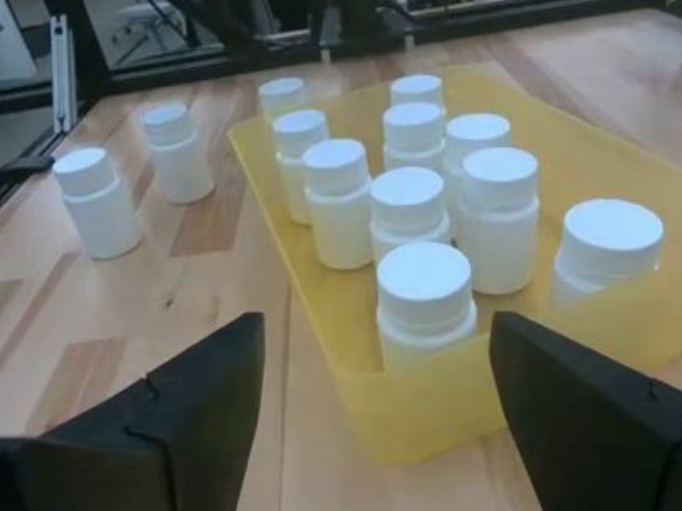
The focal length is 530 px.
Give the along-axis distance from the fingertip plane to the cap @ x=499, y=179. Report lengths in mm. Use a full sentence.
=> Looking down the gripper's axis, the fingertips are behind the cap @ x=499, y=179 by 149mm.
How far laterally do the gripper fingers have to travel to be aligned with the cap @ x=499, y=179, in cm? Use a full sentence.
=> For the fingers to line up with the cap @ x=499, y=179, the hand should shift 7cm right.
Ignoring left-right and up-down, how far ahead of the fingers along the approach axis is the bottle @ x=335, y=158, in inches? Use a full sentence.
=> The approach-axis offset between the TCP and the bottle @ x=335, y=158 is 8in.
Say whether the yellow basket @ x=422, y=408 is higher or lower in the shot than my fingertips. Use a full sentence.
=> In the shot, the yellow basket @ x=422, y=408 appears lower than the fingertips.
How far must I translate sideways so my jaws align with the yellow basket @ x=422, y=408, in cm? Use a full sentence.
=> I need to move sideways to line up with the yellow basket @ x=422, y=408, and the move is 2cm right.
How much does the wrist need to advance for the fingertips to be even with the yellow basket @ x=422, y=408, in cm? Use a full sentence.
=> The axial distance from the jaws to the yellow basket @ x=422, y=408 is 6cm.
